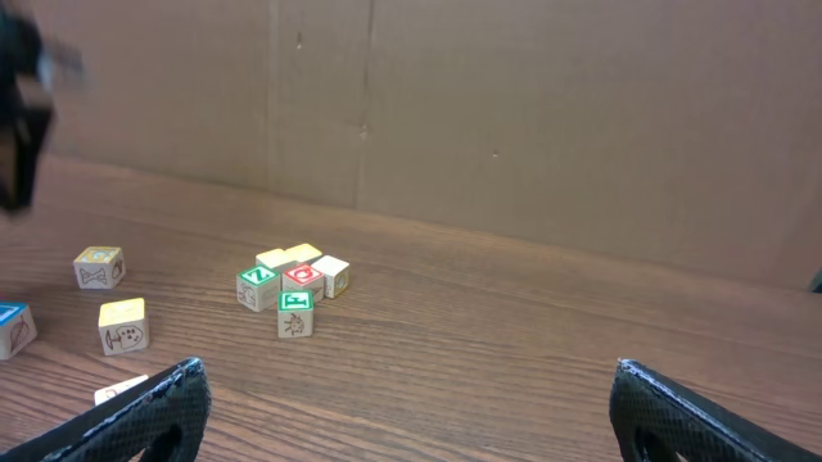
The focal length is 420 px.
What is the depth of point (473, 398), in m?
0.34
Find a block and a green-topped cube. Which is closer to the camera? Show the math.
Block: at (123, 321), depth: about 32.5 cm
Green-topped cube: at (296, 307), depth: about 37.0 cm
Comparison: 32.5 < 37.0
Closer: block
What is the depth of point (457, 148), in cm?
61.4
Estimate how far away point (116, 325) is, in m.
0.32
